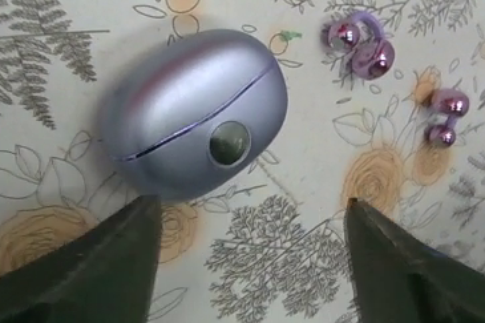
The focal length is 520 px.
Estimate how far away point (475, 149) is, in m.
0.285
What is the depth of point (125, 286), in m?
0.113
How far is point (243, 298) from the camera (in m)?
0.219
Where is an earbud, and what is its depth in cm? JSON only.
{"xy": [371, 57], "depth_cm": 21.0}
